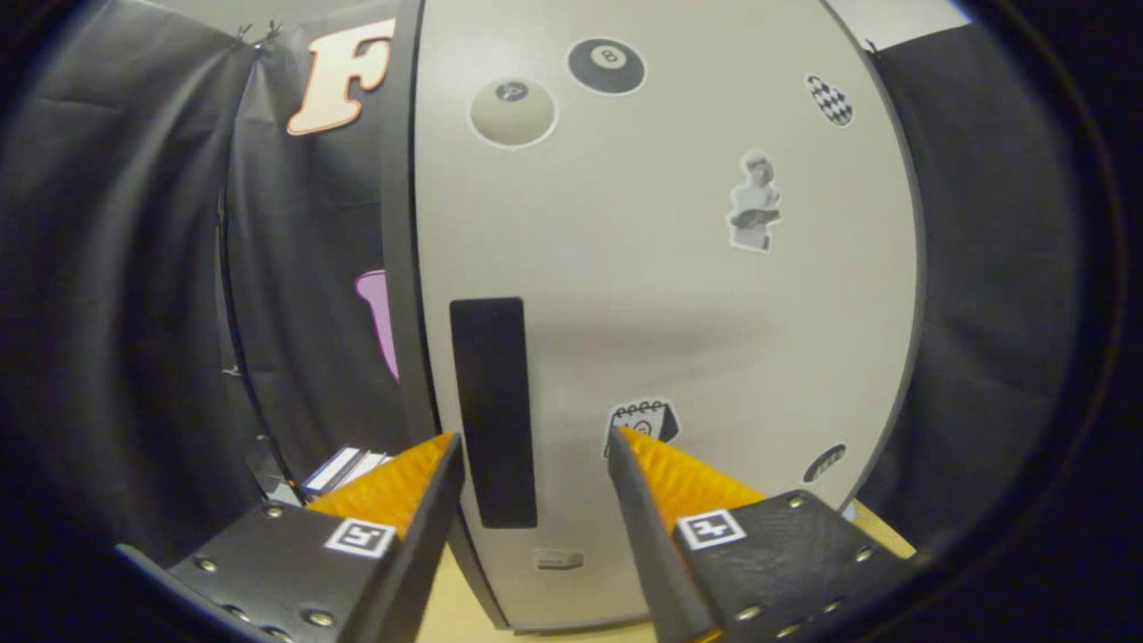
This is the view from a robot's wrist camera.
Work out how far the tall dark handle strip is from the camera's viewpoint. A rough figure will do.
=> 6 in.
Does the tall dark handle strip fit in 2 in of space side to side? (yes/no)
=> Yes.
